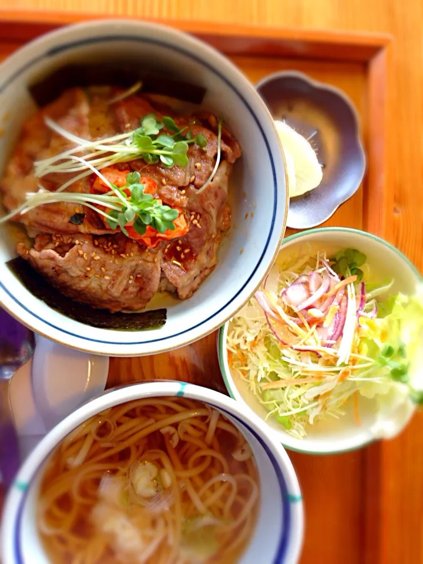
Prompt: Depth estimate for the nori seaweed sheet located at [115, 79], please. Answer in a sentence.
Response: Its depth is about 0.324 m.

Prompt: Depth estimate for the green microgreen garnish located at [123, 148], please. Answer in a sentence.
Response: Its depth is about 0.313 m.

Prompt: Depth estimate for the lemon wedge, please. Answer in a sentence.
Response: Its depth is about 0.369 m.

